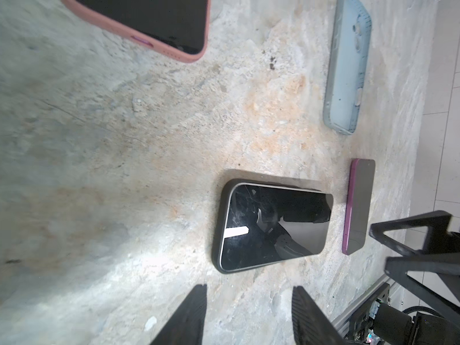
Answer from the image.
sideways + vertical offset from gripper axis to the pink case near <150, 26>
No need to be exact.
Left: 0.05 m and up: 0.11 m

sideways + vertical offset from gripper axis to the empty blue-grey case near <346, 68>
No need to be exact.
Right: 0.13 m and up: 0.10 m

Which way must you shift to be aligned with the purple phone: left or right?
Right

Determine the axial distance between the fingertips and the empty blue-grey case near <346, 68>. No need to be exact.
0.23 m

